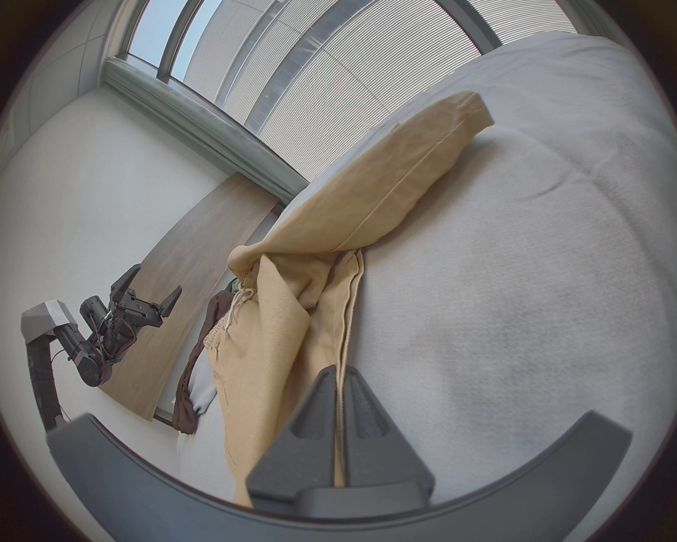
i need the depth for point <280, 145>
[cm] Tell me briefly. -> Maybe 105.8 cm.
How far does point <438, 229> lie from the point of view of this shot in cm? Answer in a sentence. -> It's roughly 9.9 cm from the lens.
How far into the scene is point <189, 282>, counting from the camera in cm? Tell me briefly. -> Close to 74.4 cm.
Is it point <170, 264> or point <306, 190> that's farther from the camera? Answer in a sentence. -> That would be point <306, 190>.
Give the depth of point <369, 204> relative to the camera. [cm] Answer in a sentence. -> I'd say 12.1 cm.
how far away is point <494, 188> from the camera in this shot
[cm] Answer in a sentence. -> That's 7.7 cm.
